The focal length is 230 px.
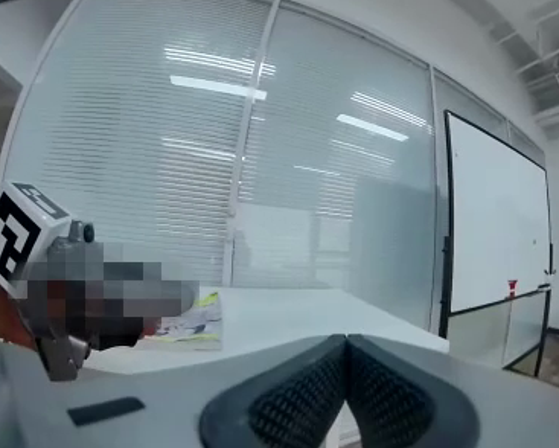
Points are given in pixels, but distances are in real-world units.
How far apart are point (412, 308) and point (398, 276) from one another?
20.9 centimetres

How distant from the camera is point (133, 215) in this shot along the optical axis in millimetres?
854

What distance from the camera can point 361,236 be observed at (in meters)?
0.99

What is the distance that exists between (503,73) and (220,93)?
2668 millimetres

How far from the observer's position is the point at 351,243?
983mm

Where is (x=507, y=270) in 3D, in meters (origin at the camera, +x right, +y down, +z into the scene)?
(1.089, 0.239, 0.749)

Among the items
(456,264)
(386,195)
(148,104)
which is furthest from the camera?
(386,195)

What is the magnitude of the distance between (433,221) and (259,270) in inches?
37.40

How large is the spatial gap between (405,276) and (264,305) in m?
0.78

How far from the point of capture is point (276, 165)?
3.105 feet

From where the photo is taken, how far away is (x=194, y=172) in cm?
89.8

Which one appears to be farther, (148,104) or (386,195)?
(386,195)

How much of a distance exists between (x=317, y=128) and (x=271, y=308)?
77.7 centimetres

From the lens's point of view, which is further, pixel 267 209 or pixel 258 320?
pixel 267 209

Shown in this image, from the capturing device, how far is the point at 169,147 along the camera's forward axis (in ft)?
2.91

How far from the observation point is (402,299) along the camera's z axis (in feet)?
3.32

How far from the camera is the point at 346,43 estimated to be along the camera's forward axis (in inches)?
40.97

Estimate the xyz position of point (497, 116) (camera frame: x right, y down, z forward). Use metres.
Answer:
(1.783, -0.960, 1.270)

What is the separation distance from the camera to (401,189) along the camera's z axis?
3.420ft

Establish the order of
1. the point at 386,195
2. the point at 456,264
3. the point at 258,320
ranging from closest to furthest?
the point at 258,320 → the point at 456,264 → the point at 386,195

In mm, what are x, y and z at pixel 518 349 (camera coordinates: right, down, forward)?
(2112, 1227, 1211)

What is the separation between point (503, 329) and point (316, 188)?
1.92 metres
